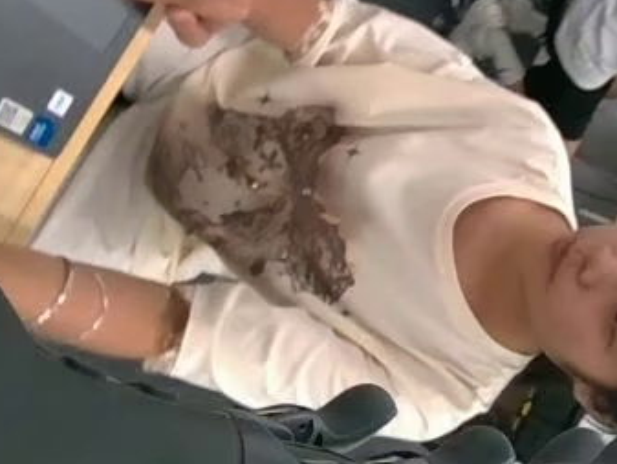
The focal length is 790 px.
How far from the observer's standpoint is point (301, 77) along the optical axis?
0.900 metres

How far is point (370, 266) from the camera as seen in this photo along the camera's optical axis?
82.4 centimetres

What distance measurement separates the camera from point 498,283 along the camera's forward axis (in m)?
0.756

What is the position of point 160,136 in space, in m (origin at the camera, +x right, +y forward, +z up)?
(-0.155, 0.922, 0.103)

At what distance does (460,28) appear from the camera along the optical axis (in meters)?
2.381

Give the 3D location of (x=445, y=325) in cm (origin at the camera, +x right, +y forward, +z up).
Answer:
(13.9, 78.5, -9.4)

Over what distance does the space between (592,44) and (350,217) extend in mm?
1441

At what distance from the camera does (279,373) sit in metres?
0.743

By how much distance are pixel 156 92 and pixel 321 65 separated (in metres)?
0.184

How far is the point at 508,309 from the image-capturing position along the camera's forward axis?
0.747 m

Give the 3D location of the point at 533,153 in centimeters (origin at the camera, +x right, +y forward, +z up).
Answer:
(24.3, 82.8, 8.6)

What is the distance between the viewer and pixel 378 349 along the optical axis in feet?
2.655

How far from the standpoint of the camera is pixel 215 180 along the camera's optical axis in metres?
0.890

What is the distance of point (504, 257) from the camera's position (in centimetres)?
75.7

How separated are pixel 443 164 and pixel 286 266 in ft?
0.646
